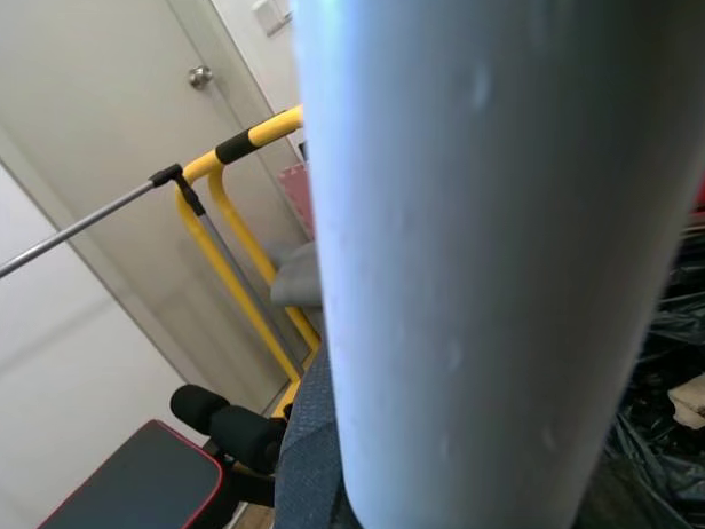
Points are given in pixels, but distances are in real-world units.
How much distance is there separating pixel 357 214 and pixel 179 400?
75.5cm

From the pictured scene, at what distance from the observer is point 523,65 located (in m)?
0.040

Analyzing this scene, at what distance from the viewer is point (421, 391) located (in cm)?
5.6

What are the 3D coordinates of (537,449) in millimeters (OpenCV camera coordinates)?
(23, 23, 57)

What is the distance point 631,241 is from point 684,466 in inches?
30.08

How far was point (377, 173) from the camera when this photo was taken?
0.160ft

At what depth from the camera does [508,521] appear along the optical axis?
0.202 ft

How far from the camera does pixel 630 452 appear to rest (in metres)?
0.629

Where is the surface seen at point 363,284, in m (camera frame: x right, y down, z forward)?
(0.001, 0.002, 0.056)

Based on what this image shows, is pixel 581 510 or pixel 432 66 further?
pixel 581 510

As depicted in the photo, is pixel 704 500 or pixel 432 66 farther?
pixel 704 500

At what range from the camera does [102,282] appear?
1011mm

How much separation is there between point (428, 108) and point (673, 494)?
734 millimetres

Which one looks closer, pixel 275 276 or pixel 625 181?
pixel 625 181

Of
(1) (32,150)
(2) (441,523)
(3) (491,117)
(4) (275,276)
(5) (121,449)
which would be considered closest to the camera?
(3) (491,117)

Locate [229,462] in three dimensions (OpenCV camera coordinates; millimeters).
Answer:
(-151, 242, 571)

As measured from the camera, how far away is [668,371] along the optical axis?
0.644 m

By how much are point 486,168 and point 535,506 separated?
46mm

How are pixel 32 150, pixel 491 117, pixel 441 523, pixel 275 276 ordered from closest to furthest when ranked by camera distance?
pixel 491 117 < pixel 441 523 < pixel 32 150 < pixel 275 276

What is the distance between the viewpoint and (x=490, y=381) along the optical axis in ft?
0.174

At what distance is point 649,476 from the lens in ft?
1.964
